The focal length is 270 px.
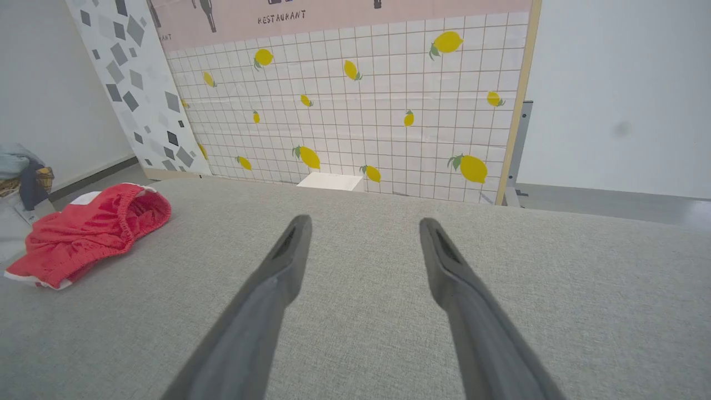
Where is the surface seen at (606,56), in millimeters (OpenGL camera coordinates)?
(690, 390, -727)

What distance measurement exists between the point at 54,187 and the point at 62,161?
15.4cm

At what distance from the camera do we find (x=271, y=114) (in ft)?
3.28

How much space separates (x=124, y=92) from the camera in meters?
1.22

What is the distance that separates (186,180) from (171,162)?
0.95m

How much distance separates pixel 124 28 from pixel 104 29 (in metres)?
0.13

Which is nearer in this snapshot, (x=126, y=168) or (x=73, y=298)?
(x=73, y=298)

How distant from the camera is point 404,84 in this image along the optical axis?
2.586 feet

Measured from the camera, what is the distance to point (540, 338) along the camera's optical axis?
0.698ft

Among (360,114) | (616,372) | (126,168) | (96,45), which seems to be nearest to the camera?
(616,372)

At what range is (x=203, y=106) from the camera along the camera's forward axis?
3.613 feet

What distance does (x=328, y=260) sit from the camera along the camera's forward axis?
308mm

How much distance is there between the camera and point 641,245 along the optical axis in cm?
29.8

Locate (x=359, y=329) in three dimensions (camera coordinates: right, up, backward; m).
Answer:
(0.003, -0.112, -0.233)

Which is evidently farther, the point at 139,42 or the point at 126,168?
the point at 126,168

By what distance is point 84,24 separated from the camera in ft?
3.62

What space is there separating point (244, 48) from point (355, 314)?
3.180 feet

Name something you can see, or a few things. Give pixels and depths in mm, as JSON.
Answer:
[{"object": "garment", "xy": [89, 228], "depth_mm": 345}]
